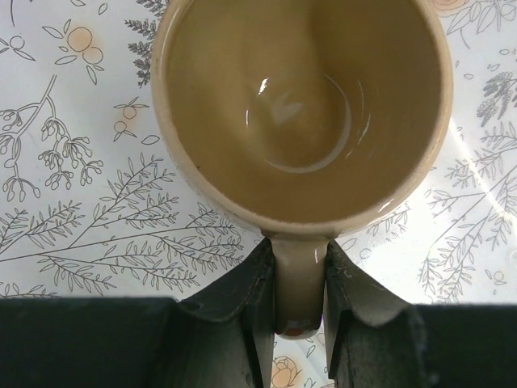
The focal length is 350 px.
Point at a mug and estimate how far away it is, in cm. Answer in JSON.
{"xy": [301, 85], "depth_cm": 16.2}
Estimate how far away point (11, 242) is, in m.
0.181
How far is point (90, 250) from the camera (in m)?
0.184
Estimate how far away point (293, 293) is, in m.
0.115
